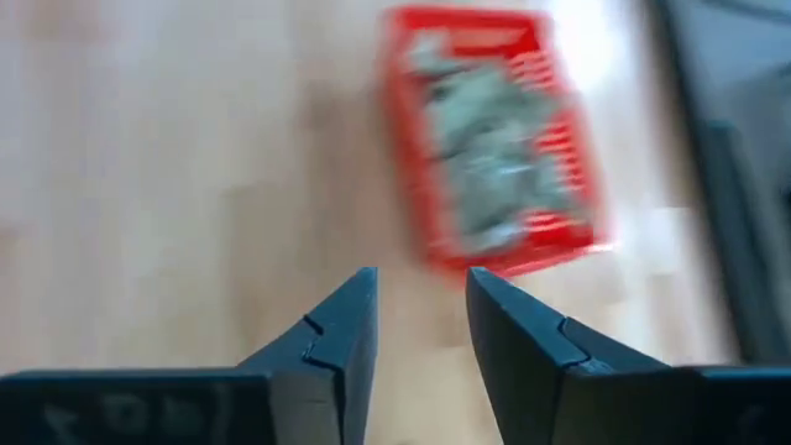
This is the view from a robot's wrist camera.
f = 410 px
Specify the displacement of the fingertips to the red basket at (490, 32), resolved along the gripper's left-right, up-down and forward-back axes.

Right by 5 centimeters; up by 8 centimeters; forward by 18 centimeters.

